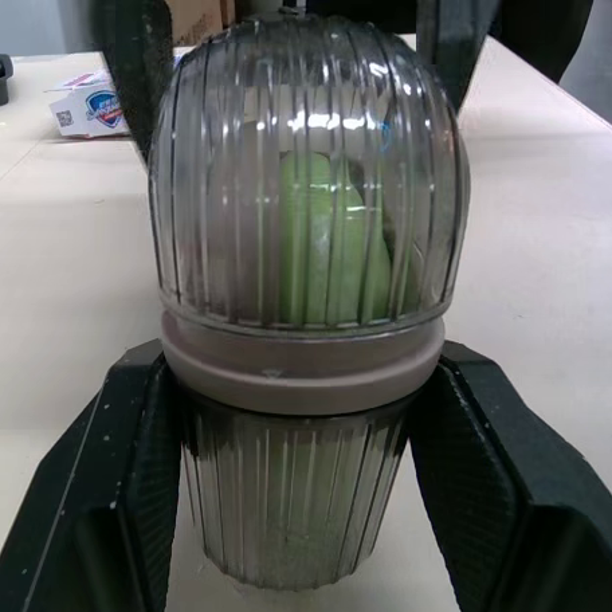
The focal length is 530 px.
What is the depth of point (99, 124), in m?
0.37
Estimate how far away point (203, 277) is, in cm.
6.8
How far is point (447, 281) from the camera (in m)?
0.07
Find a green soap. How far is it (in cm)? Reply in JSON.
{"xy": [320, 269], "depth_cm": 6.5}
